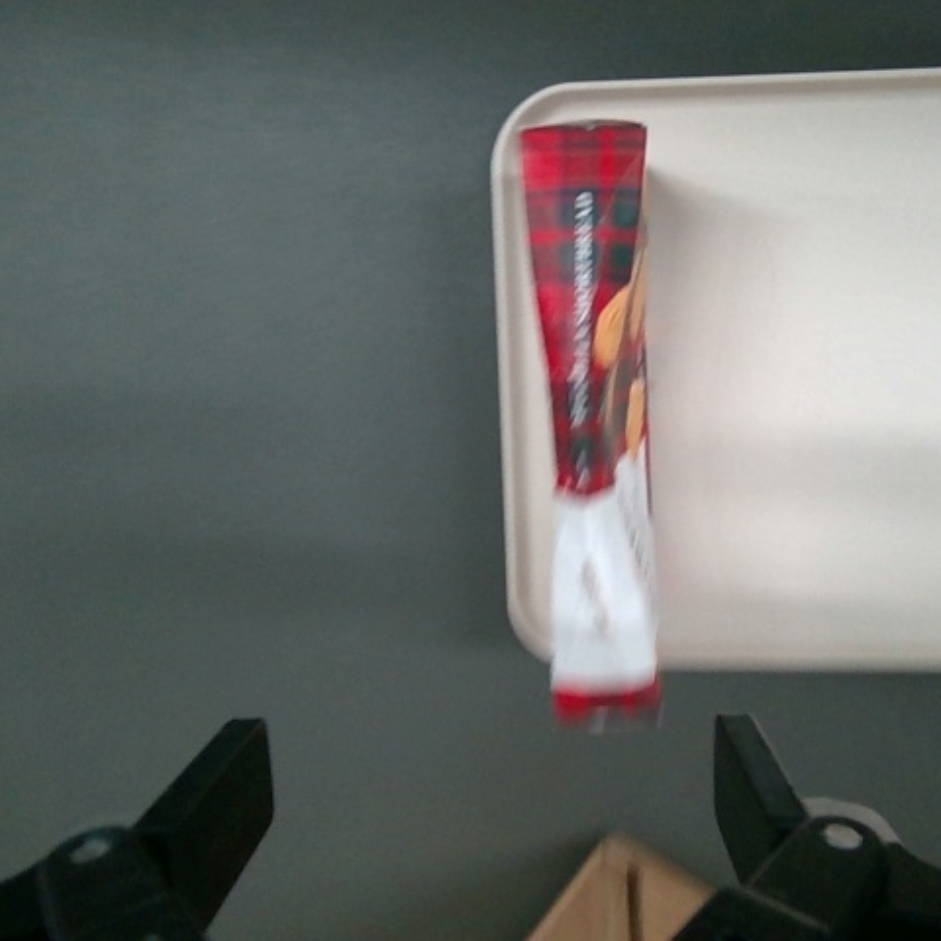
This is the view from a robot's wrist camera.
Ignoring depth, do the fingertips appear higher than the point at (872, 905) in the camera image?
Yes.
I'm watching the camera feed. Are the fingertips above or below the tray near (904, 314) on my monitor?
Below.
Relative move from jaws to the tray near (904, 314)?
Right 0.172 m, up 0.096 m and forward 0.186 m.
